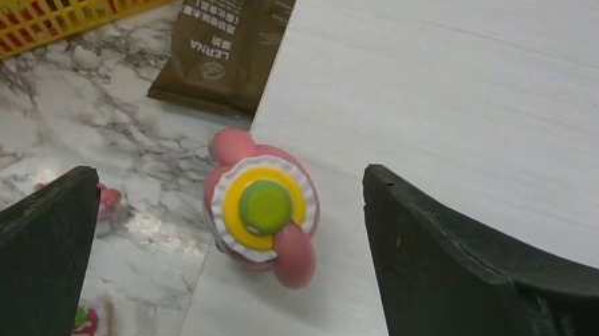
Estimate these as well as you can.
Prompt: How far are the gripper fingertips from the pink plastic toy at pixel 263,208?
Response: Approx. 2.0 centimetres

